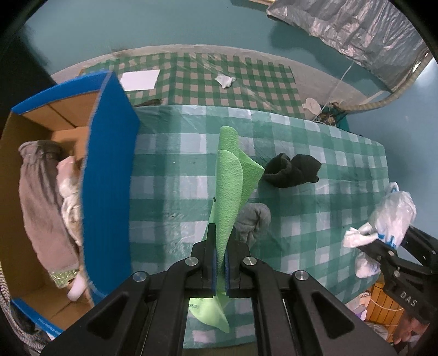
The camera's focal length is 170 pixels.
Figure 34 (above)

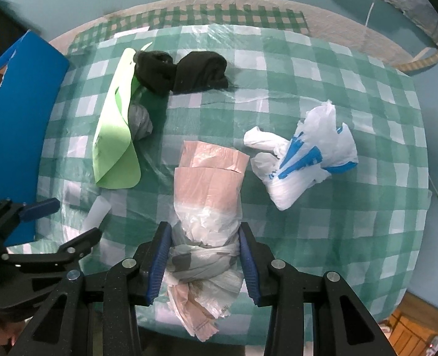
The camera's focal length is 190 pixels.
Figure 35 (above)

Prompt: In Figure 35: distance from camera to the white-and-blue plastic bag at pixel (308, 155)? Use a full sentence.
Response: The depth of the white-and-blue plastic bag at pixel (308, 155) is 13.0 cm.

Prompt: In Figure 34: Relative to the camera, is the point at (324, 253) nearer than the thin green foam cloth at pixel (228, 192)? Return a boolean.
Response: False

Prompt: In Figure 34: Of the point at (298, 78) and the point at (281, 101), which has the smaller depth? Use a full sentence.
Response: Comparing the point at (298, 78) with the point at (281, 101), the nearer to the camera is the point at (281, 101).

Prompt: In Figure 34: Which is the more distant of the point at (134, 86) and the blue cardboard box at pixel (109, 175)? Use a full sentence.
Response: Between the point at (134, 86) and the blue cardboard box at pixel (109, 175), the more distant from the lens is the point at (134, 86).

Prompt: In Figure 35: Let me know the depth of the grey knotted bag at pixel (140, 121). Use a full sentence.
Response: The grey knotted bag at pixel (140, 121) sits 16.0 cm from the camera.

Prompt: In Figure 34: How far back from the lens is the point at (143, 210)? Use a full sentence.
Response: Along the camera's viewing axis, the point at (143, 210) is 19.9 cm out.

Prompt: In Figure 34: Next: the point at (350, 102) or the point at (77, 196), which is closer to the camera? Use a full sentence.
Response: Looking at the point at (350, 102) and the point at (77, 196), the camera sits closer to the point at (77, 196).

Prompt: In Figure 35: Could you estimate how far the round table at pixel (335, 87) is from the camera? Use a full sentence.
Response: Seen from the camera, the round table at pixel (335, 87) lies at a depth of 17.9 cm.

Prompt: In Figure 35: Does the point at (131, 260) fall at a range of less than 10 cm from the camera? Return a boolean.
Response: True

